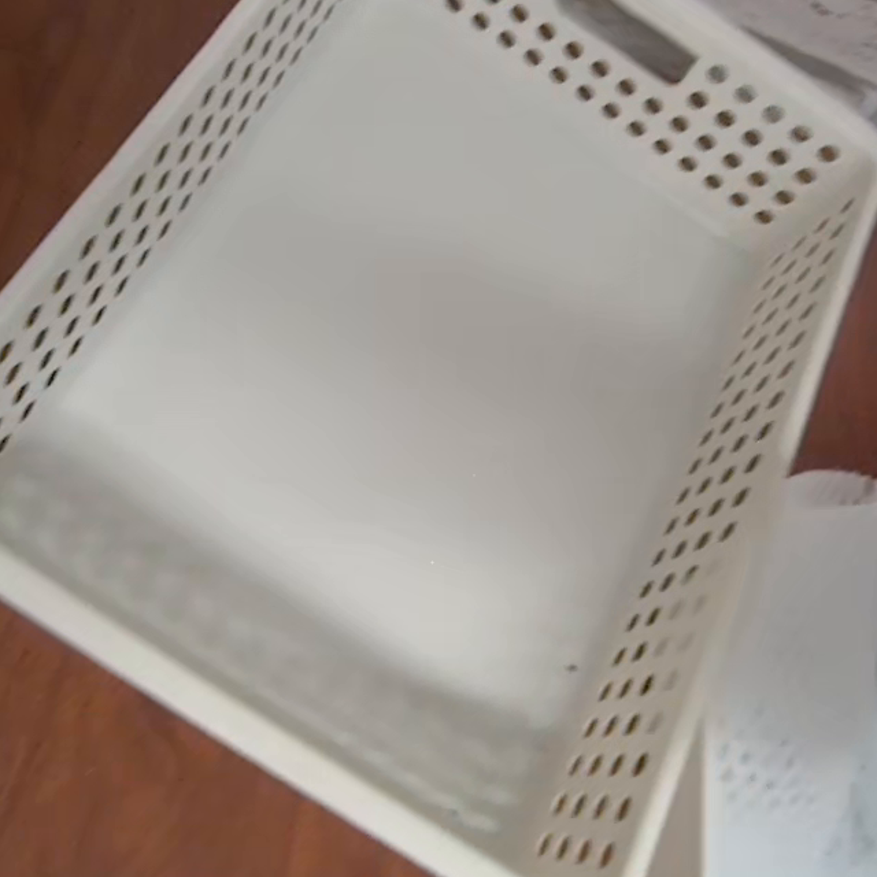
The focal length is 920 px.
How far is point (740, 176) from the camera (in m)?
0.445
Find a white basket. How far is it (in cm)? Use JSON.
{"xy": [359, 430], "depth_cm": 39.3}
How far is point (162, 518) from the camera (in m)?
0.362
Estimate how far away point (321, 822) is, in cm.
34.4
